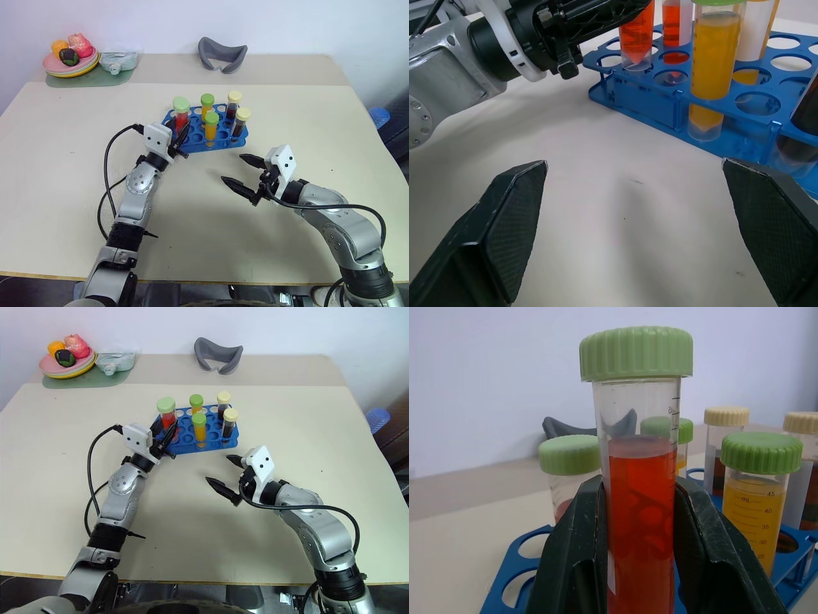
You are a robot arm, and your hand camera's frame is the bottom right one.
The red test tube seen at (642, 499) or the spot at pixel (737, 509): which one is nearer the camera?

the red test tube seen at (642, 499)

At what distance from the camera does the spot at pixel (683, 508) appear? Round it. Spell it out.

three inches

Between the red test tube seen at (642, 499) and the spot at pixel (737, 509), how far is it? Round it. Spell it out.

three inches

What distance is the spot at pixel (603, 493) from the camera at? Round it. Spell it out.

three inches

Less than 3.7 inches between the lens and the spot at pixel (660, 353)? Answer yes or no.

yes

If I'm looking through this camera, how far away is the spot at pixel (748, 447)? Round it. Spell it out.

five inches

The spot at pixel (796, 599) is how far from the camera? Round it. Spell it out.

seven inches

